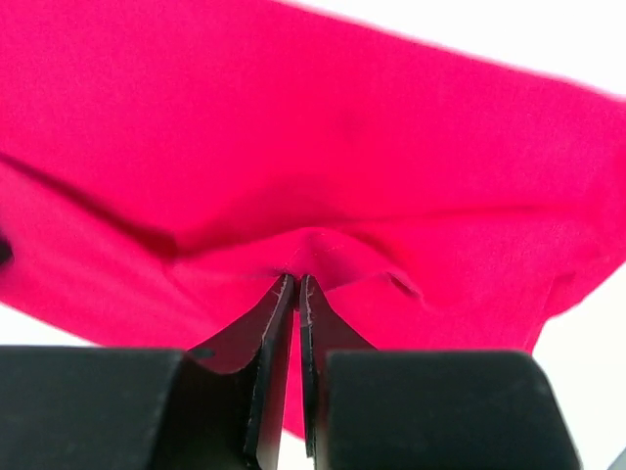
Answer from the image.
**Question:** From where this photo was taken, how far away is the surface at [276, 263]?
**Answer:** Approximately 21.0 centimetres

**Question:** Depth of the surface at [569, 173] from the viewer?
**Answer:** Approximately 18.8 centimetres

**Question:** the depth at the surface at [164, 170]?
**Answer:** Approximately 21.1 centimetres

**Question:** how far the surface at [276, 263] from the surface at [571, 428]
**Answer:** Approximately 20.9 centimetres

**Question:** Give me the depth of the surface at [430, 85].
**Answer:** Approximately 18.5 centimetres

